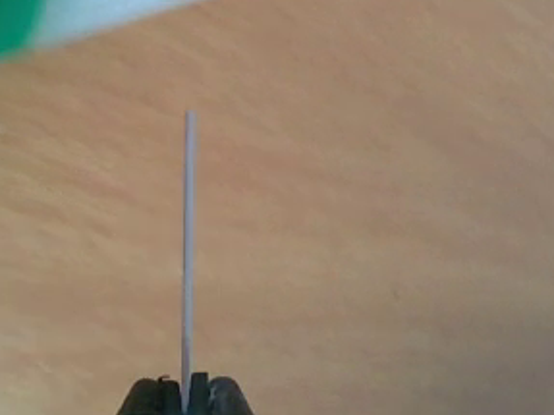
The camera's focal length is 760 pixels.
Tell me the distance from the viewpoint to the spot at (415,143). 40.8 centimeters.
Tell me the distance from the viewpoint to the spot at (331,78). 35.5 centimeters.
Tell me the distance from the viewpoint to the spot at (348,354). 38.6 centimeters.
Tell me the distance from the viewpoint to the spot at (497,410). 50.0 centimeters.
